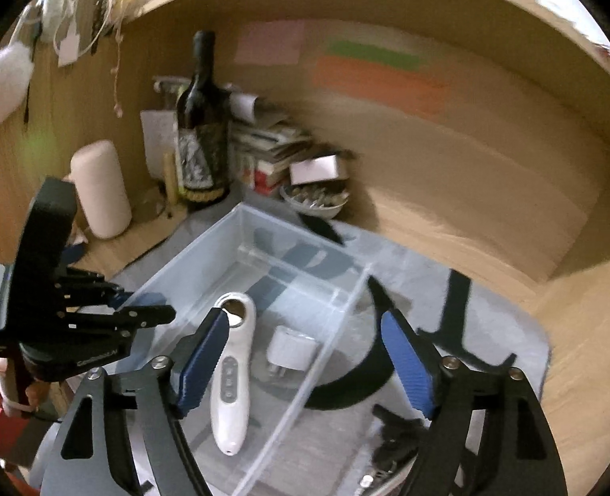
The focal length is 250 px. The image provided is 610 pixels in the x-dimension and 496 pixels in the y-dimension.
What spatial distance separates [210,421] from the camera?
165mm

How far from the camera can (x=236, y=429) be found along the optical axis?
151mm

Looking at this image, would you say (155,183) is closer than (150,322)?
No

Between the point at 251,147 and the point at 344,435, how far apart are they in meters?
0.368

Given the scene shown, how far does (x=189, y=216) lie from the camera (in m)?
0.338

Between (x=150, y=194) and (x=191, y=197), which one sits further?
(x=150, y=194)

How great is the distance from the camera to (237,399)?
0.557 ft

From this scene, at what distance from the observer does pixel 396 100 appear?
11.72 inches

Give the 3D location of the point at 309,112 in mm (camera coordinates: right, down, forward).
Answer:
(8, -231, 376)

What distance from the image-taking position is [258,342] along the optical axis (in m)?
0.232

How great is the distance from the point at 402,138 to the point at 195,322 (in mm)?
371

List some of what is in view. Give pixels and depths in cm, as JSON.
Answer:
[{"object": "white plug adapter", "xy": [293, 350], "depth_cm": 19.4}, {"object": "black clip", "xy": [394, 426], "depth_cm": 17.8}, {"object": "white handheld massager", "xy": [233, 370], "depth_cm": 18.6}]

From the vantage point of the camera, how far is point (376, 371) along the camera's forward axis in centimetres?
22.3

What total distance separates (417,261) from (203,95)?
0.379 metres

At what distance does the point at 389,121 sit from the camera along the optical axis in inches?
12.70

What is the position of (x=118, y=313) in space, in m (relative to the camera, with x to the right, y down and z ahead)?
(-0.138, 0.048, 0.139)

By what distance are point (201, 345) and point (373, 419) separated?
19.1 centimetres

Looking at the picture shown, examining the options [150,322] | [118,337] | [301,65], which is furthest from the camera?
[301,65]
